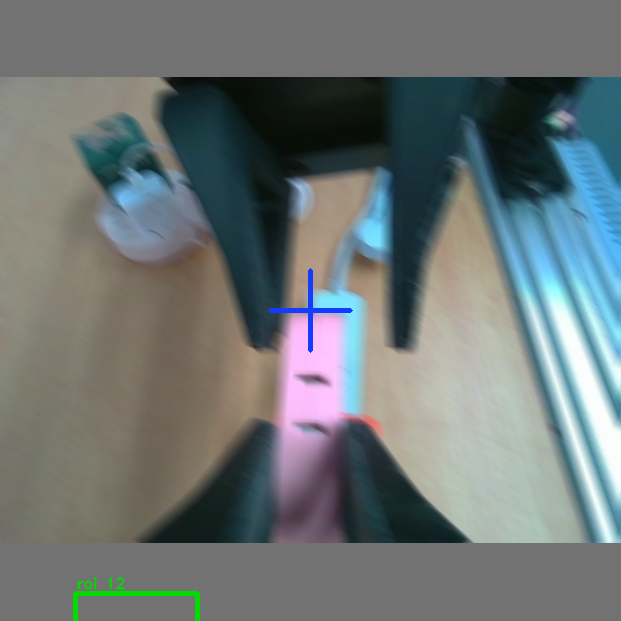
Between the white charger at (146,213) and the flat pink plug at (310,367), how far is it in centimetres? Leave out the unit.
29.2
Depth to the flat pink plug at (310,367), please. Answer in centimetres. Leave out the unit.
10.3
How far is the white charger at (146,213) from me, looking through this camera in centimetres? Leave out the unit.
33.6
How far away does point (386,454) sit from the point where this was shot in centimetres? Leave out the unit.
7.4
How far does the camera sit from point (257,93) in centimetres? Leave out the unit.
11.1
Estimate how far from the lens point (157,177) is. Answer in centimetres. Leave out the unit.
33.3
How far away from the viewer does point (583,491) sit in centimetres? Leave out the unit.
26.7
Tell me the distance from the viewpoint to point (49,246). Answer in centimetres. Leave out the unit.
39.6
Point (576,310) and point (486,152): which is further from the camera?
point (486,152)
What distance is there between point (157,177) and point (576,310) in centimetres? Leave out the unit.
39.1
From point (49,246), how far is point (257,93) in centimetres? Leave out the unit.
38.4
